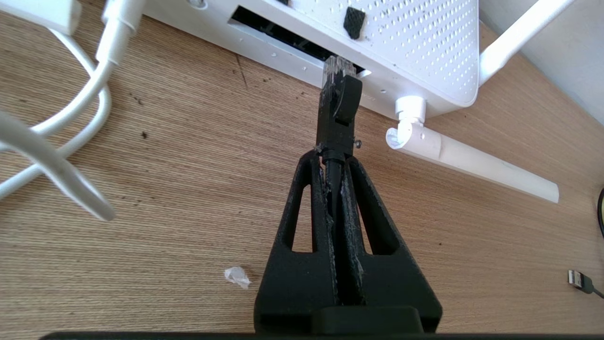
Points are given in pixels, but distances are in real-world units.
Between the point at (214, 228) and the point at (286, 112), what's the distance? around 59 millimetres
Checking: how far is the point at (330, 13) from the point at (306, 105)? around 43 millimetres
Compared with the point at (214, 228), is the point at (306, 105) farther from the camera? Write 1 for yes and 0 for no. 1
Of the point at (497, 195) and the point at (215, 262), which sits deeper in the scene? the point at (497, 195)
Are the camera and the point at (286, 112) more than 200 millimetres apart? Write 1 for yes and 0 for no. 0
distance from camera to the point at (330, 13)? around 107 millimetres
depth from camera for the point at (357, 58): around 119 millimetres
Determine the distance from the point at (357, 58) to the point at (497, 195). around 178 millimetres
